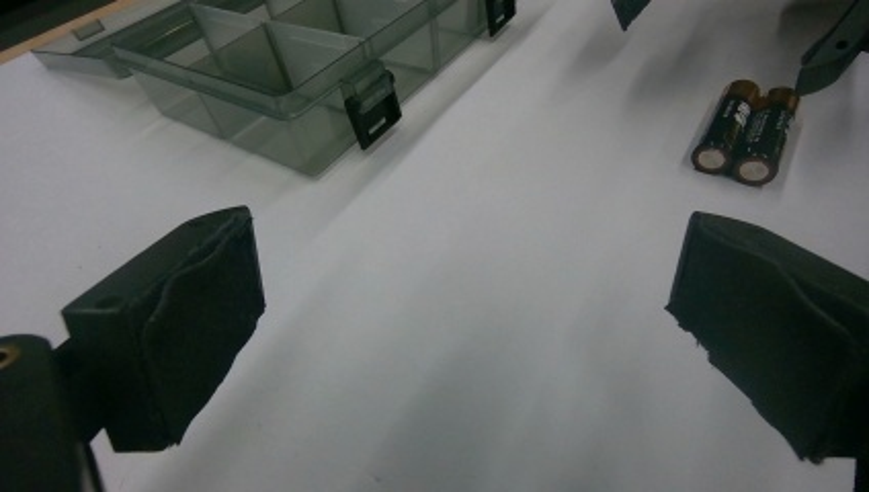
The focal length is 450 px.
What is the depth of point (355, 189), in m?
0.190
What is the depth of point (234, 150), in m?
0.219
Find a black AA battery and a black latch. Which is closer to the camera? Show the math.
Black AA battery: pixel (722, 138), depth: about 16.8 cm
Black latch: pixel (499, 19), depth: about 25.7 cm
Comparison: 16.8 < 25.7
Closer: black AA battery
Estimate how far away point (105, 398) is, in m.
0.063
